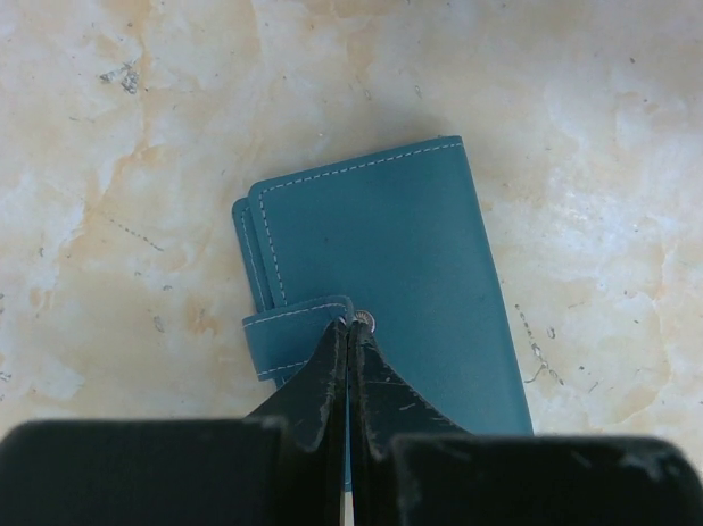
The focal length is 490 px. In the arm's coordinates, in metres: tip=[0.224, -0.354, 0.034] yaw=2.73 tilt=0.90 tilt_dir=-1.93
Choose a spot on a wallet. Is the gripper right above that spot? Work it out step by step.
Wallet: at (394, 245)
Going straight down, the gripper lands at: (353, 330)
Gap right in the picture ~ 0.014 m
Gap up in the picture ~ 0.028 m
Picture right, in the arm's axes = (cos(yaw), sin(yaw)) = (cos(2.73), sin(2.73)) = (-0.916, 0.400)
Picture up, in the arm's axes = (-sin(yaw), cos(yaw)) = (-0.400, -0.916)
Move = gap right * picture right + gap up * picture up = 0.014 * (-0.916, 0.400) + 0.028 * (-0.400, -0.916) = (-0.024, -0.020) m
New position = tip + move = (0.224, -0.354) + (-0.024, -0.020) = (0.200, -0.374) m
Length of the move = sqrt((-0.024)**2 + (-0.020)**2) = 0.031 m
Lined up (within 0.02 m)? 0.031 >= 0.02, so no
